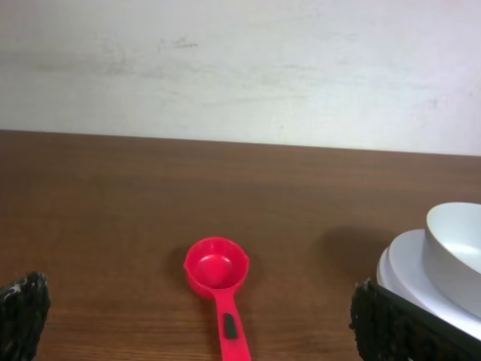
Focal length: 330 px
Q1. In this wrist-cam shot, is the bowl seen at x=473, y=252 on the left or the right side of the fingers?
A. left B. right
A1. B

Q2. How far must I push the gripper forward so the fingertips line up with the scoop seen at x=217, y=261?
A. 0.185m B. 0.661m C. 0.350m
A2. A

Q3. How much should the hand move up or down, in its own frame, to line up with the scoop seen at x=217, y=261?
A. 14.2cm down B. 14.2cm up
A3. A

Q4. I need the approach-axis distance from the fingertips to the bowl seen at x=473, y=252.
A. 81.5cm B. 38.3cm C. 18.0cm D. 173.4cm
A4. C

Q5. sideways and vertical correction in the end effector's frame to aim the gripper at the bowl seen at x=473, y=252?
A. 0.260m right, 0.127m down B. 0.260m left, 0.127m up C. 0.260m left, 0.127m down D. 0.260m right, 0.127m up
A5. A

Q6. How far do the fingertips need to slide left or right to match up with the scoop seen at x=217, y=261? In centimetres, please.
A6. 1.3cm right

